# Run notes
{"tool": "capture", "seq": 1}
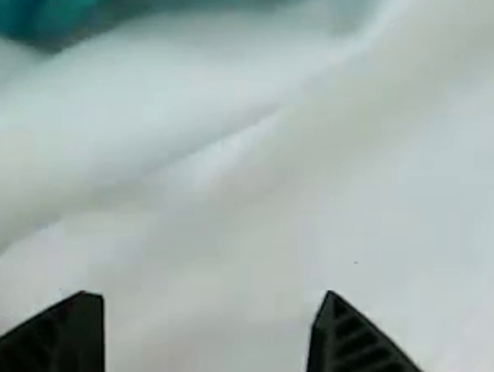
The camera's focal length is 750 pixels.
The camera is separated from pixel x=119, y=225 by 20 centimetres.
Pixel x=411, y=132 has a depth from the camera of 20 centimetres.
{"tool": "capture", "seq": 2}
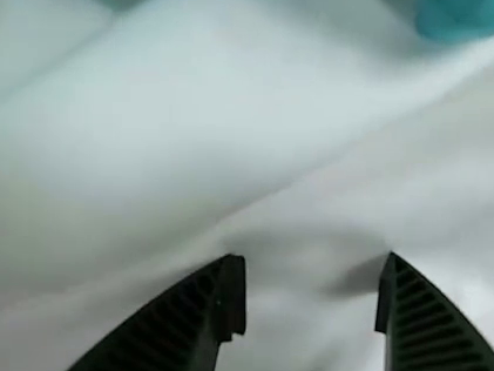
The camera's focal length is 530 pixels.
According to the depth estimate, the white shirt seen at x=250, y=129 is 15 centimetres from the camera.
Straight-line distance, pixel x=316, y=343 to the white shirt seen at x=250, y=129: 7 centimetres.
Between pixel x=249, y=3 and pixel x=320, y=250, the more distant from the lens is pixel x=320, y=250.
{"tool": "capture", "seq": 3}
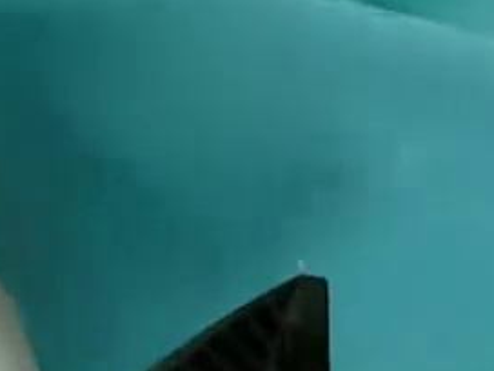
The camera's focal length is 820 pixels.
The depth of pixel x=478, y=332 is 22 centimetres.
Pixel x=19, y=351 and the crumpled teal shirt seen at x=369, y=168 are 14 centimetres apart.
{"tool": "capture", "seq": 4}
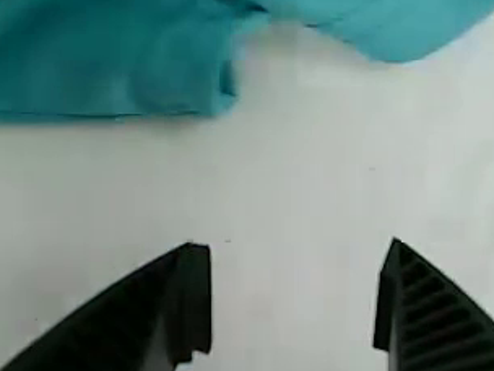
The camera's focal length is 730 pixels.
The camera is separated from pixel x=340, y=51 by 19 centimetres.
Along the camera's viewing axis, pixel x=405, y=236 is 19 centimetres out.
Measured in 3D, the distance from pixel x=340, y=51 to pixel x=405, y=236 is 5 centimetres.
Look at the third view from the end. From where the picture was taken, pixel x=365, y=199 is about 17 centimetres away.
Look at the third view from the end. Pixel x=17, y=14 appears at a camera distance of 15 centimetres.
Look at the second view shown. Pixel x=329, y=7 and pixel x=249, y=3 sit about 2 centimetres from each other.
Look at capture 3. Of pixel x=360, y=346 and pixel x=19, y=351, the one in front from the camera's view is pixel x=360, y=346.
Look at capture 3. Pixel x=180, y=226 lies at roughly 24 centimetres from the camera.
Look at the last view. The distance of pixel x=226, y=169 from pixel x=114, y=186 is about 3 centimetres.
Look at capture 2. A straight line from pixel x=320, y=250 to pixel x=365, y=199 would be 2 centimetres long.
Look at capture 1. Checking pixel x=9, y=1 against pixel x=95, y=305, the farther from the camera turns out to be pixel x=9, y=1.
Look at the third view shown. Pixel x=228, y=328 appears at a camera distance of 12 centimetres.
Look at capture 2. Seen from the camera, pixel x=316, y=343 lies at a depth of 17 centimetres.
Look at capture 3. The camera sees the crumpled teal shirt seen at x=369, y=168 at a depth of 23 centimetres.
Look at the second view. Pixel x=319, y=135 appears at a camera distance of 15 centimetres.
